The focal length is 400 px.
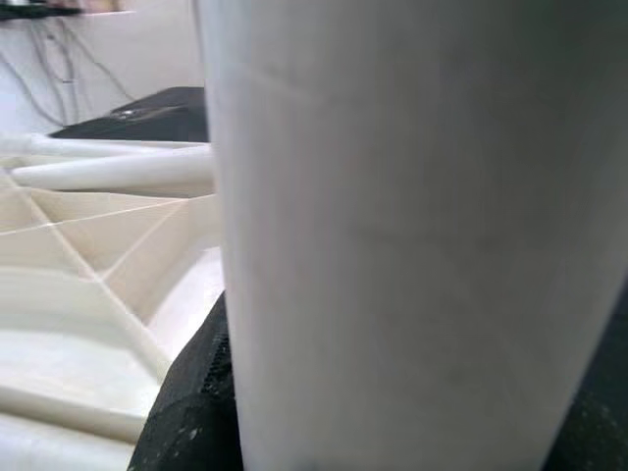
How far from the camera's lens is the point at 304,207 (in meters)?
0.049

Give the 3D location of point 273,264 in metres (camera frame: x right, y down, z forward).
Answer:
(-0.006, 0.004, 0.054)

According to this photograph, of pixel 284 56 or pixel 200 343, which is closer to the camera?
pixel 284 56

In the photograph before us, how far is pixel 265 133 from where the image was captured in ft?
0.159

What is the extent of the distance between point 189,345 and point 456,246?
4.9 cm

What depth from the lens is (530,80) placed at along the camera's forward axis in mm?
40

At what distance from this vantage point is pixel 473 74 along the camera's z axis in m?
0.040

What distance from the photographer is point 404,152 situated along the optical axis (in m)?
0.043

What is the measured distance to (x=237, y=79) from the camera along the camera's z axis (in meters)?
0.049

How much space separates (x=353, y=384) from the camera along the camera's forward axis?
0.177ft

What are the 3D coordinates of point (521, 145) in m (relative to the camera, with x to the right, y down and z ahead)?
(0.022, -0.009, 0.042)

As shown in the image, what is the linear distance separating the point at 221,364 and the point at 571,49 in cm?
6.1

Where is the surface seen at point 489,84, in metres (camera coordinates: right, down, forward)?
(0.018, -0.015, 0.040)

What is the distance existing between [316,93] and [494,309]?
3.4 cm

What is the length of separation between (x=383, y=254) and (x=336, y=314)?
0.010 m

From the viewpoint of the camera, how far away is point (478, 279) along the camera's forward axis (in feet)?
0.156

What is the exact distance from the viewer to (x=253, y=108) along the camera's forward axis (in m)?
0.049

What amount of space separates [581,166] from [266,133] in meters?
0.036

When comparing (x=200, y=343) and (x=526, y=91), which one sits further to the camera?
(x=200, y=343)

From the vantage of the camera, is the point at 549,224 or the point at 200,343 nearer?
the point at 549,224
